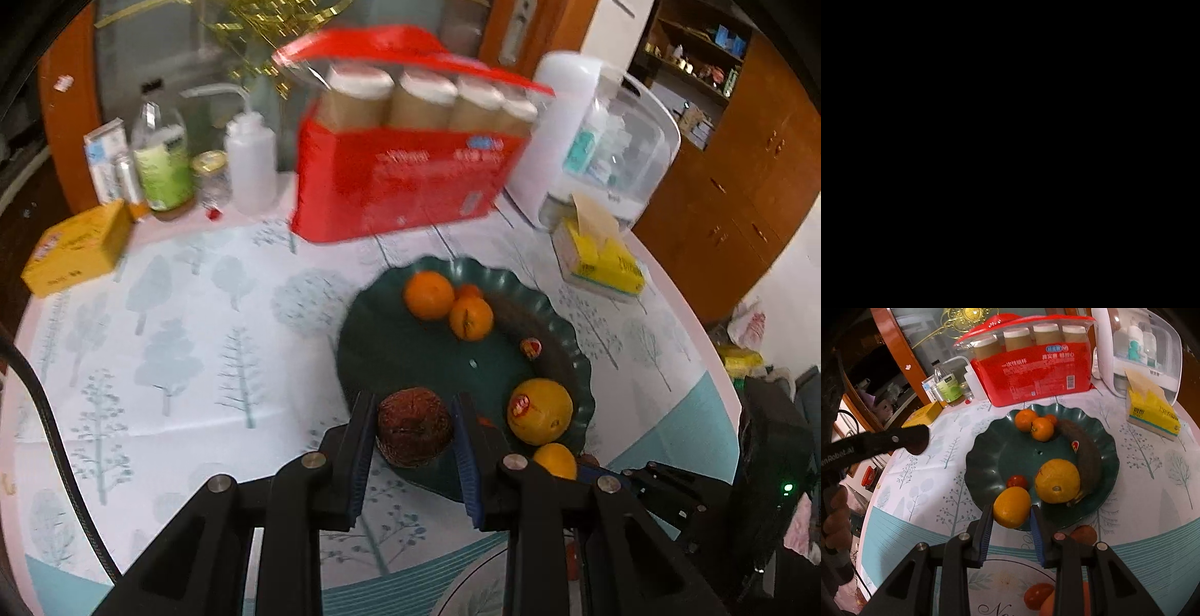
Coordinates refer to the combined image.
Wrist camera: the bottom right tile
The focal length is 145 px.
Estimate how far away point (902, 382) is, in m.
1.262
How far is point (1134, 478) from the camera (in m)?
0.158
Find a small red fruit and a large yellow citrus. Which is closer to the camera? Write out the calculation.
Small red fruit: at (1017, 481), depth ≈ 18.4 cm
Large yellow citrus: at (1057, 481), depth ≈ 14.7 cm
Comparison: 14.7 < 18.4
Answer: large yellow citrus
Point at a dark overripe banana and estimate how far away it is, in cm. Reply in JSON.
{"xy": [1086, 450], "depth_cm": 17.3}
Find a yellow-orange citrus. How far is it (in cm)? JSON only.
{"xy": [1011, 507], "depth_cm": 10.3}
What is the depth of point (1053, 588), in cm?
10.8
